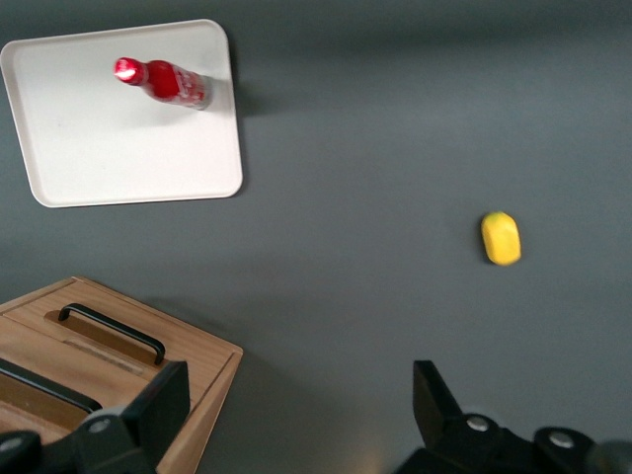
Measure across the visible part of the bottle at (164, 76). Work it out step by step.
Real size ≈ 4.6 cm
Opposite edges: (156, 98), (170, 63)
Apparent size = sqrt((170 - 156)^2 + (98 - 63)^2) = 38 px
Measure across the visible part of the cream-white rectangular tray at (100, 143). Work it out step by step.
Real size ≈ 26.7 cm
Opposite edges: (111, 30), (131, 201)
Apparent size = sqrt((131 - 111)^2 + (201 - 30)^2) = 172 px
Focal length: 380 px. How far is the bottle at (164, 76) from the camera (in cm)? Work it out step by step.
Distance from the camera = focal length * real size / apparent size = 380 * 4.6 / 38 = 46.0 cm
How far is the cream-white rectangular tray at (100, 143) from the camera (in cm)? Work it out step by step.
Distance from the camera = focal length * real size / apparent size = 380 * 26.7 / 172 = 59.0 cm
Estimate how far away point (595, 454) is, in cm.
8.4
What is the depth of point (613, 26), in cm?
52.2
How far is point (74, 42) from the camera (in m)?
0.595
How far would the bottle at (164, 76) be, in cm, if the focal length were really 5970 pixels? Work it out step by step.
Distance from the camera = focal length * real size / apparent size = 5970 * 4.6 / 38 = 722.7 cm
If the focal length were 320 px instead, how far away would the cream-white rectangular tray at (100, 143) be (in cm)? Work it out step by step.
Distance from the camera = focal length * real size / apparent size = 320 * 26.7 / 172 = 49.7 cm
